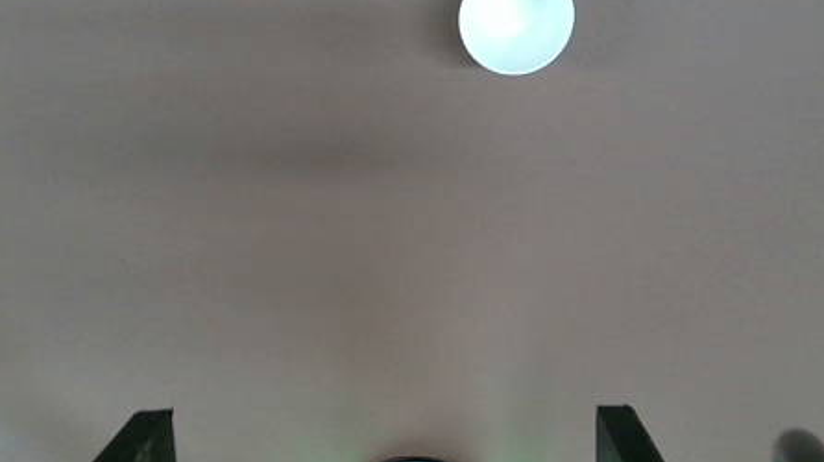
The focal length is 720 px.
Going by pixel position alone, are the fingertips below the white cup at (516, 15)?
Yes.
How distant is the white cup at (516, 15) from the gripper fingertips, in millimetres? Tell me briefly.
Around 429 mm, I'd say.
